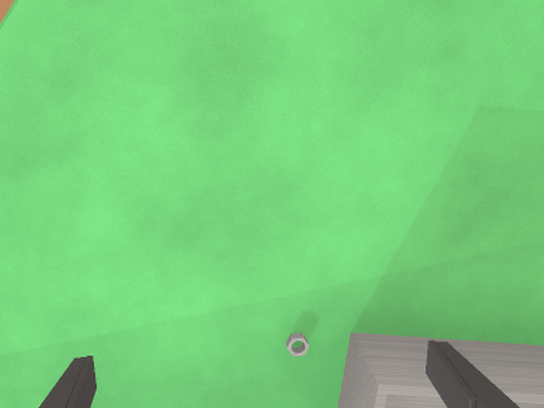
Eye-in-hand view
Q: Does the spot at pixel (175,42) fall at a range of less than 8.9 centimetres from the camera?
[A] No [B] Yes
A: A
